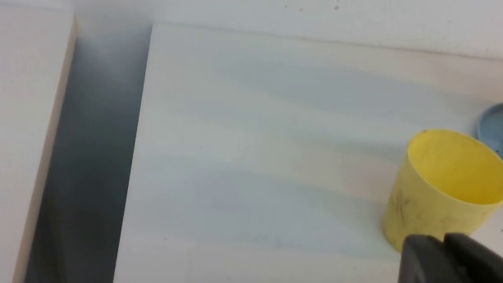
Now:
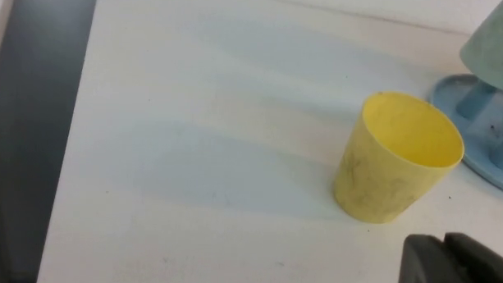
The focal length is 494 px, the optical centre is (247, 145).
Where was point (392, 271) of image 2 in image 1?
out of view
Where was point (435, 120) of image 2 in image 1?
[482, 155]
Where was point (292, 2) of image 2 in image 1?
[331, 42]
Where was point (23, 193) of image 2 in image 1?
[82, 233]
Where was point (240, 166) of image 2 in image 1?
[289, 206]
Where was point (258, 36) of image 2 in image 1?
[300, 77]
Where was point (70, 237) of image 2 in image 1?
[133, 282]
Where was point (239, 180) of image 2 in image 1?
[288, 220]
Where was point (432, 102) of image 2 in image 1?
[478, 134]
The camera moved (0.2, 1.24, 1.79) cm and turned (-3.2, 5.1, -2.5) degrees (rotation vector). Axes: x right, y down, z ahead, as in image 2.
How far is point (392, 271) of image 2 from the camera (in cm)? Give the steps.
Same point in image 1: out of view, so can't triangulate
Estimated depth ≈ 37.1 cm
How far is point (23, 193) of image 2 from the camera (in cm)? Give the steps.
Same point in image 1: (82, 233)
Lens distortion: small
Corrected for the turn = (82, 233) rotated by (3.2, -5.1, 2.5) degrees = (30, 199)
Parallax in x = 30 − 23 = 7 px, too small to triangulate
Estimated depth ≈ 82.2 cm
